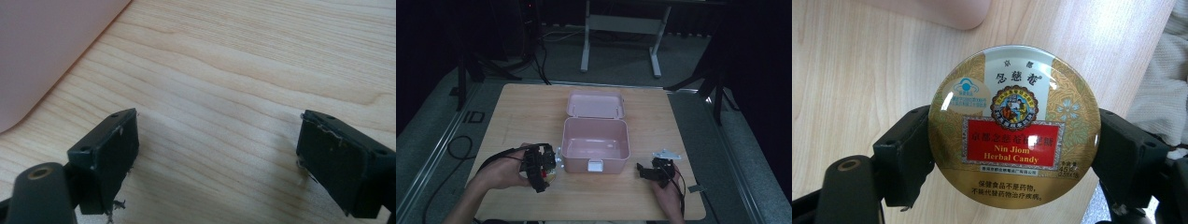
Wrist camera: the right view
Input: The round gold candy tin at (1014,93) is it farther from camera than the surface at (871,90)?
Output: no
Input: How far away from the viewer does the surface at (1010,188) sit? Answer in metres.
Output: 0.086 metres
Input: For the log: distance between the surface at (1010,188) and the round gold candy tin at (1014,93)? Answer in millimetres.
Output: 41 millimetres
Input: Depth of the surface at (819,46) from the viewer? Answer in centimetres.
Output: 22.1 centimetres
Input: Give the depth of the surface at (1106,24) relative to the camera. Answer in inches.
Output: 7.0 inches
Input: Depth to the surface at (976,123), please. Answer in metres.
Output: 0.081 metres
